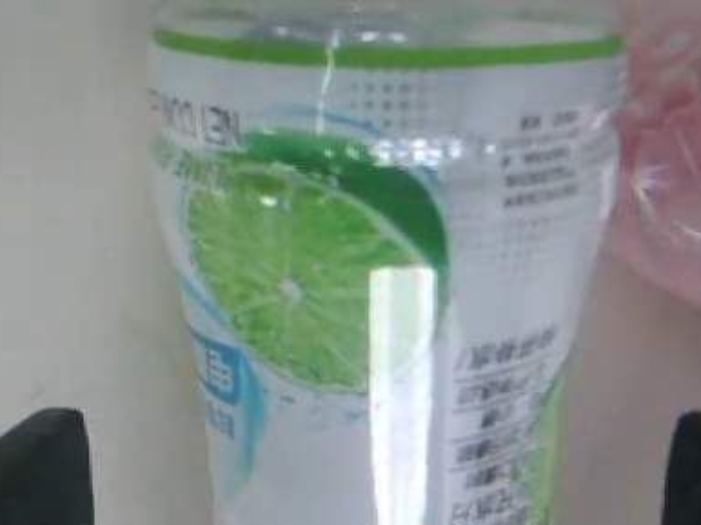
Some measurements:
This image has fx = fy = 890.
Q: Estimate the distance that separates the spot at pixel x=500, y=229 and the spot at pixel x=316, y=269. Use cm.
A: 2.3
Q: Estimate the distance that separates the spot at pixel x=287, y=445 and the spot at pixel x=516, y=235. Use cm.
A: 4.3
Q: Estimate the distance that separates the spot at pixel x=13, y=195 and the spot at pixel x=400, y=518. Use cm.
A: 8.5
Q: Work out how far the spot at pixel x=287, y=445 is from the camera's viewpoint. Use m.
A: 0.125
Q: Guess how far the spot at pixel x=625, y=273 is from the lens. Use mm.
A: 216
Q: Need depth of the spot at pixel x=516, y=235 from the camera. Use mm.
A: 113
